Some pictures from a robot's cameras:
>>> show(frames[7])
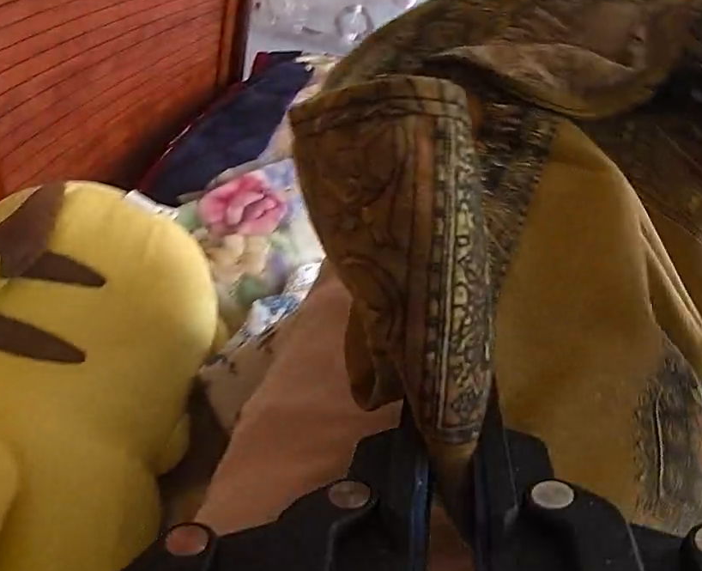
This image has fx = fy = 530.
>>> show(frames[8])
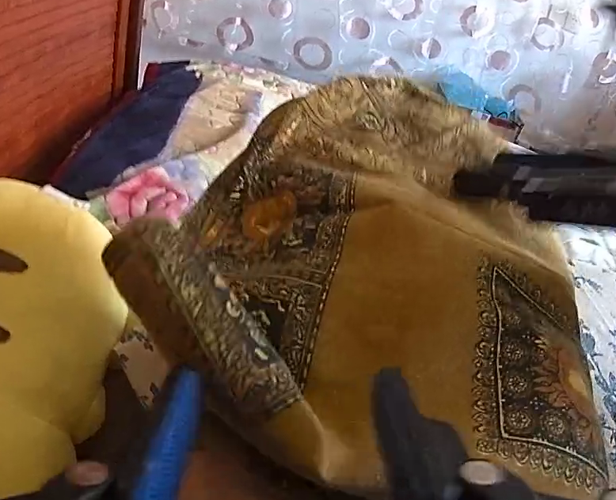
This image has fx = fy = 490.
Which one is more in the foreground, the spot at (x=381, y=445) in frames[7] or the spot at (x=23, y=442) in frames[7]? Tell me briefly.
the spot at (x=381, y=445) in frames[7]
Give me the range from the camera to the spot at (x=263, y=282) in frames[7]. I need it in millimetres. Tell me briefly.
About 531mm.
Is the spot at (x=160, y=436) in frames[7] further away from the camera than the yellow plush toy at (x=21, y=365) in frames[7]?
Yes.
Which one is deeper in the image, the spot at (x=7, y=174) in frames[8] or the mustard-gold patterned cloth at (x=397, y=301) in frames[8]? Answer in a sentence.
The spot at (x=7, y=174) in frames[8] is more distant.
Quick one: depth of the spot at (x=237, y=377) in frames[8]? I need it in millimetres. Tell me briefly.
Close to 117mm.
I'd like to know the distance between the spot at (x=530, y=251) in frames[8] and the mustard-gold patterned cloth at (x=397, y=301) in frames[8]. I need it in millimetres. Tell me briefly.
Best guess: 100mm.
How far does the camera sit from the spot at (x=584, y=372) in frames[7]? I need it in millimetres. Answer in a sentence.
It's about 116mm away.
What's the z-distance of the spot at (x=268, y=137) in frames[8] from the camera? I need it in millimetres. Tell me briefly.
About 276mm.
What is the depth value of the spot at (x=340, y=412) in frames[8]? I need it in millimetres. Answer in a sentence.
That's 146mm.
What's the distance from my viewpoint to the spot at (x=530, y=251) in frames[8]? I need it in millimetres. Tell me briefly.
Depth: 235mm.
